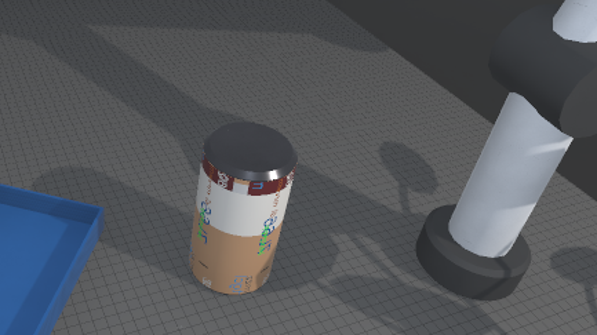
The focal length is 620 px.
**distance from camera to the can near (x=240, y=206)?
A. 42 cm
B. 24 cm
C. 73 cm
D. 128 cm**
A. 42 cm

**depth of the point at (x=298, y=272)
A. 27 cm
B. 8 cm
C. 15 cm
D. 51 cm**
D. 51 cm

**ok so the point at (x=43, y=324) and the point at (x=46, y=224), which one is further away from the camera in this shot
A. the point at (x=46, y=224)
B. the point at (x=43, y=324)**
A. the point at (x=46, y=224)

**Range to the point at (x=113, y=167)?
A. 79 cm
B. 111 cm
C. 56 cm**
C. 56 cm

